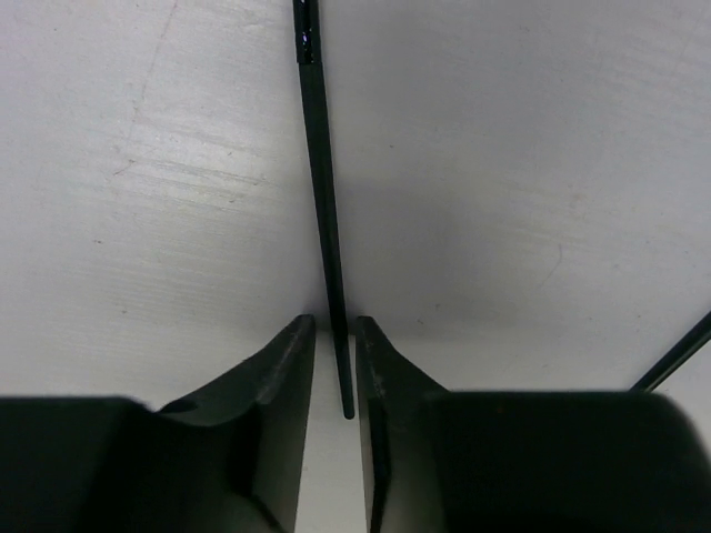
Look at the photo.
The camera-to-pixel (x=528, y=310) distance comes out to 5.7 in.
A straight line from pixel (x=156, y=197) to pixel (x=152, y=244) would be 0.6 in long.
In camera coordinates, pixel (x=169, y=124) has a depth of 4.4 in.
